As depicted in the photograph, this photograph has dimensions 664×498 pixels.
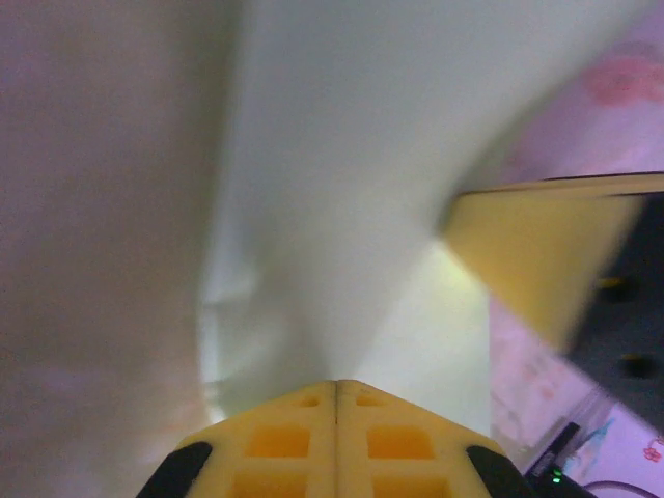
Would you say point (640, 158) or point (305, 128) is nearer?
point (305, 128)

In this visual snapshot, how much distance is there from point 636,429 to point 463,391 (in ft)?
2.043

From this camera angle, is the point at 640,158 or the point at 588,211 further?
the point at 640,158

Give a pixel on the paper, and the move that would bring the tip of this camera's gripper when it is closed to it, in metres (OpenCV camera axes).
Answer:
[342, 208], offset (0.001, -0.038, -0.014)

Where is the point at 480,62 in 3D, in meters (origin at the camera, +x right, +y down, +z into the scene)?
(0.035, -0.044, 0.096)

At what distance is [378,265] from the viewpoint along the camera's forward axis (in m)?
0.095

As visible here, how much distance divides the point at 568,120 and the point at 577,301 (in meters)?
0.091

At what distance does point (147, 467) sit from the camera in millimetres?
72

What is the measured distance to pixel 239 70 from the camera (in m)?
0.058

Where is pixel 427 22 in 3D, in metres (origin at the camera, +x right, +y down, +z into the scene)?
(0.019, -0.045, 0.080)

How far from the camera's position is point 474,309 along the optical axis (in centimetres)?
14.4

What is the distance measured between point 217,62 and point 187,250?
2.7 cm

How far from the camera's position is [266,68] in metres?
0.060

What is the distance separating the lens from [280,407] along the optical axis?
0.252 ft

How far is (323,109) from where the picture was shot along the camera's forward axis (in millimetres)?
69

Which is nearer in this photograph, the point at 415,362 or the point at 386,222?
the point at 386,222

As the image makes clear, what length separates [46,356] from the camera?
54mm

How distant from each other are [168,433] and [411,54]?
84 mm
